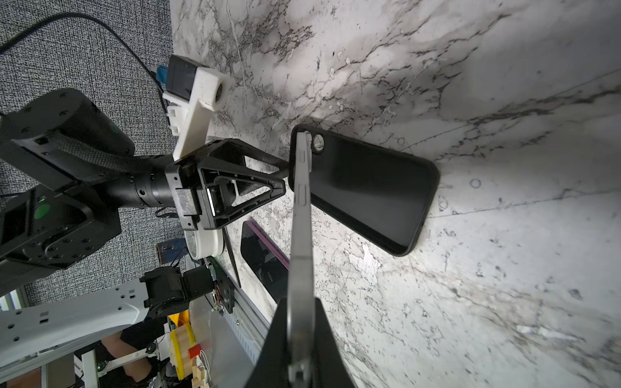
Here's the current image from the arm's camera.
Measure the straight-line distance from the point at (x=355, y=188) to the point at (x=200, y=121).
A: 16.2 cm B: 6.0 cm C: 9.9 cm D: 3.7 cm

A

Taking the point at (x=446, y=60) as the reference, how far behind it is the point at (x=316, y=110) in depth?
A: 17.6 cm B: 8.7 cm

B

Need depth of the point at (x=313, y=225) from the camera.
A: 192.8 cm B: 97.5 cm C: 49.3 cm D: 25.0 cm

D

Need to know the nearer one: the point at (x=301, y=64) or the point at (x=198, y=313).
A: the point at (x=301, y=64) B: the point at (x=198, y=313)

A

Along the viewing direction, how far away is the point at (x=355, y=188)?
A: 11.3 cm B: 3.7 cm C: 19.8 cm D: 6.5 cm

C

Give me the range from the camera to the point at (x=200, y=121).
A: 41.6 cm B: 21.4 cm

B

